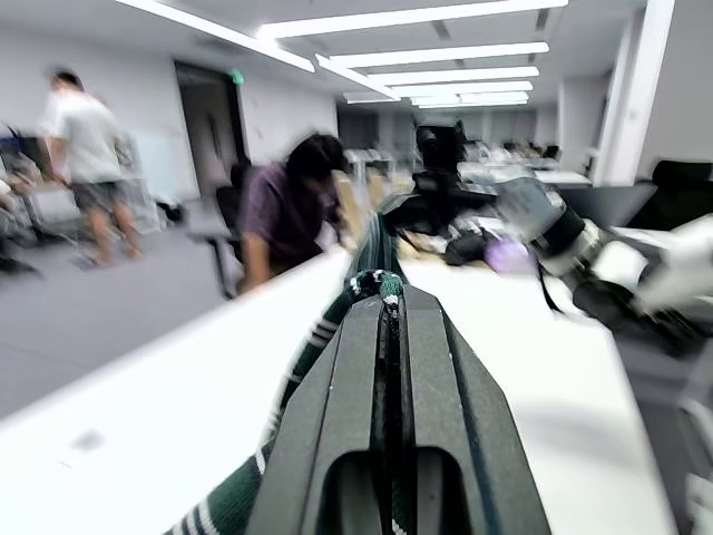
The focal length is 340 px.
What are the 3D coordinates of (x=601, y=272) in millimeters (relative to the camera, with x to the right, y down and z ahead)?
(239, -14, 348)

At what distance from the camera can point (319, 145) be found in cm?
123.5

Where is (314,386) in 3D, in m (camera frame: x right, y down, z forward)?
(-0.010, 0.019, 0.064)

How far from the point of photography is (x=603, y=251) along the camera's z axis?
35.1cm

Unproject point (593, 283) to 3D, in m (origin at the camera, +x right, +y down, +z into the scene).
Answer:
(0.233, -0.002, 0.351)

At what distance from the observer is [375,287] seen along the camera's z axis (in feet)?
0.344

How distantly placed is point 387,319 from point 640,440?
1.540 ft

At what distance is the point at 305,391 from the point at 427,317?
0.032m

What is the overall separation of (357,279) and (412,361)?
5.4 cm

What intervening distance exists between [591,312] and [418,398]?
0.383 meters

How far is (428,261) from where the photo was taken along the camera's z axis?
977 millimetres

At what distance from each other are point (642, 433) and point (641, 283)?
0.205 metres

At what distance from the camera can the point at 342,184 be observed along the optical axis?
3.653 ft

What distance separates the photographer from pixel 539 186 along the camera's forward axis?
0.350 m

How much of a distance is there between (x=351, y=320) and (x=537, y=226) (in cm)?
33.6

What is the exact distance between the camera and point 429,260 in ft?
3.195

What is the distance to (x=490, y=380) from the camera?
64 millimetres

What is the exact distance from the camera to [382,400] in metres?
0.063
